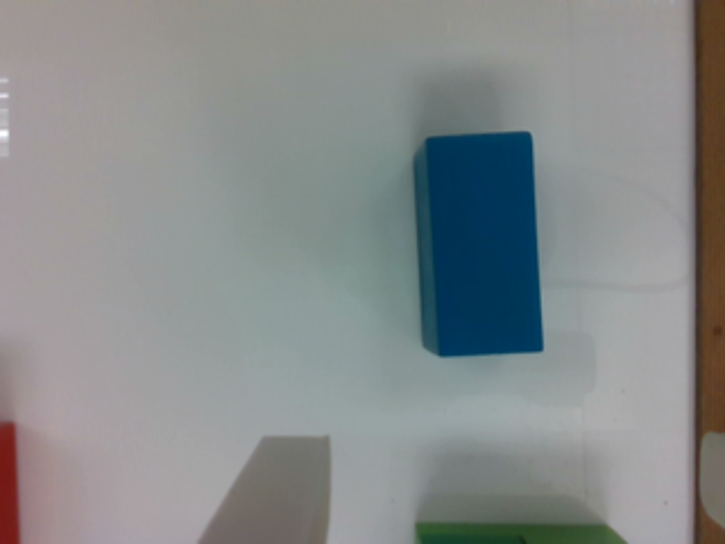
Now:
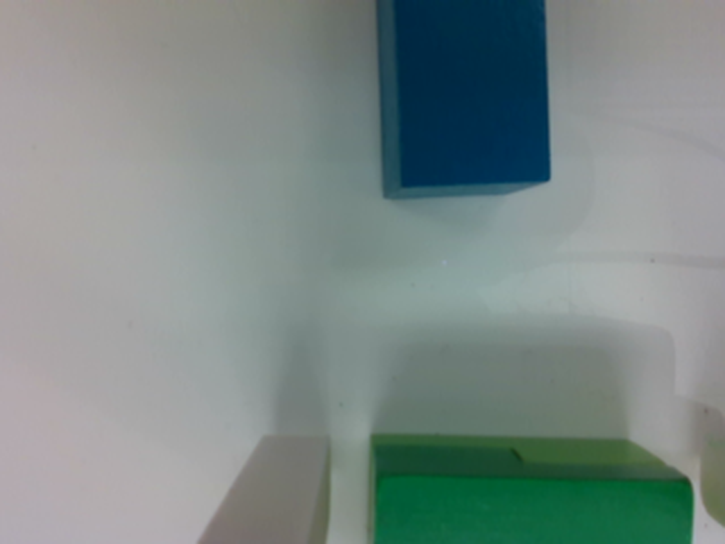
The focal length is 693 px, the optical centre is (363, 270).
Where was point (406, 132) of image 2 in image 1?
[441, 318]
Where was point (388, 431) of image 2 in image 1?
[429, 520]
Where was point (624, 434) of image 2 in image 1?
[604, 520]
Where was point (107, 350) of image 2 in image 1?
[221, 459]
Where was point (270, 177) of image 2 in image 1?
[339, 331]
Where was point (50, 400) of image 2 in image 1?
[180, 496]
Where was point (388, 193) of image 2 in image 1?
[427, 347]
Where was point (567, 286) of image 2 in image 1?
[560, 410]
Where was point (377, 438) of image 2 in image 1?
[421, 526]
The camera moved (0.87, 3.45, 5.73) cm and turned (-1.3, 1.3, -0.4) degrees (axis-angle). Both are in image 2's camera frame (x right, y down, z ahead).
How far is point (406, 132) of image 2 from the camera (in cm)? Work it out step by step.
Same point in image 1: (441, 318)
Lens distortion: small
With the camera's turn undone = (441, 318) rotated by (1.3, -1.3, 0.4) degrees = (425, 303)
Disparity in y = 303 − 132 = 171 px
Pixels from centre = 303 − 270 = 33 px
Depth = (focal length × move down − pixels from centre × move ahead) / disparity = (693 × 3.45 − 33 × 5.73) / 171 = (2390.85 − 189.09) / 171 = 2201.76 / 171 = 12.9 cm
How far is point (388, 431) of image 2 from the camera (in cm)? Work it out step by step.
Same point in image 1: (429, 520)
Lens distortion: small
With the camera's turn undone = (429, 520) rotated by (1.3, -1.3, 0.4) degrees = (411, 502)
Disparity in y = 502 − 431 = 71 px
Pixels from centre = 502 − 270 = 232 px
Depth = (focal length × move down − pixels from centre × move ahead) / disparity = (693 × 3.45 − 232 × 5.73) / 71 = (2390.85 − 1329.36) / 71 = 1061.49 / 71 = 15.0 cm
